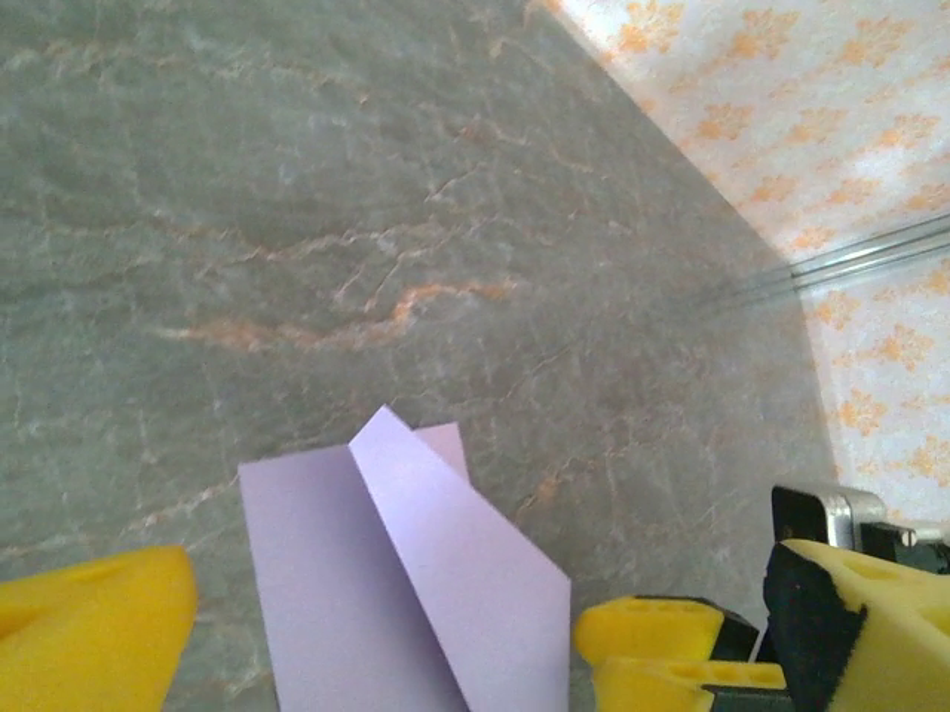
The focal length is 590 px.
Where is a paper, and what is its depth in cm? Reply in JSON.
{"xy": [364, 644], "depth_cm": 19.5}
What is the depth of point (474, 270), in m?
0.285
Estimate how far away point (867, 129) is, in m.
0.567
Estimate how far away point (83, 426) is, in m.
0.151
